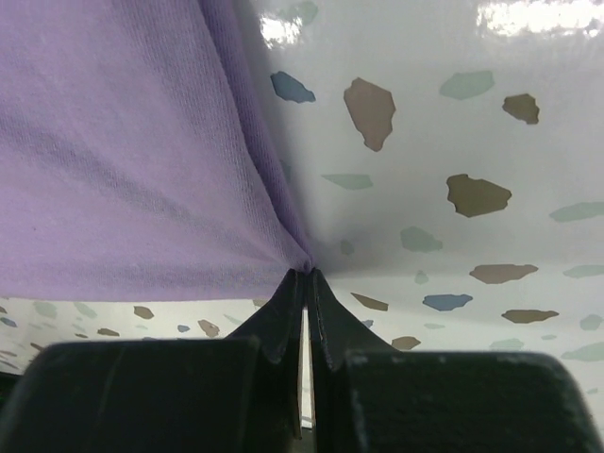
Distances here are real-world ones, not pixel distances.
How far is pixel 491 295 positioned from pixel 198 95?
0.410 ft

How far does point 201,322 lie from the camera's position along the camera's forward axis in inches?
8.16

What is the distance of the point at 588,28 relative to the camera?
7.4cm

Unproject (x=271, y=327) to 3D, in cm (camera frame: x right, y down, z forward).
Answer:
(-0.9, 2.2, 8.7)

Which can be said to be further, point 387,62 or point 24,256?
point 24,256

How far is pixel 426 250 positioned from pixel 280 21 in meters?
0.086

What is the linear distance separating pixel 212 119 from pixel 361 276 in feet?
0.267

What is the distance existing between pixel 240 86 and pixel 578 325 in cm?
15.3

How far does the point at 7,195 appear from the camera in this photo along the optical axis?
158mm

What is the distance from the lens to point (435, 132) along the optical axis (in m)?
0.097

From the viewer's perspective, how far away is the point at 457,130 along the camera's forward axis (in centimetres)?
9.5

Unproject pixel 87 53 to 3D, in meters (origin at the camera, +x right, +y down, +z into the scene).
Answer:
(-0.061, -0.049, 0.101)

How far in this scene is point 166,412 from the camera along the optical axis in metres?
0.030

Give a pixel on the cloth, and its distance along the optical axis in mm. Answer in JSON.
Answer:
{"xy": [123, 142], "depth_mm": 121}

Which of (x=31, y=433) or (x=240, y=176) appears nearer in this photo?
(x=31, y=433)

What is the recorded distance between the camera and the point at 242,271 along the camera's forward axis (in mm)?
156

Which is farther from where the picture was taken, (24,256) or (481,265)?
(24,256)

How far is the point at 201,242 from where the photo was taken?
14.8 cm
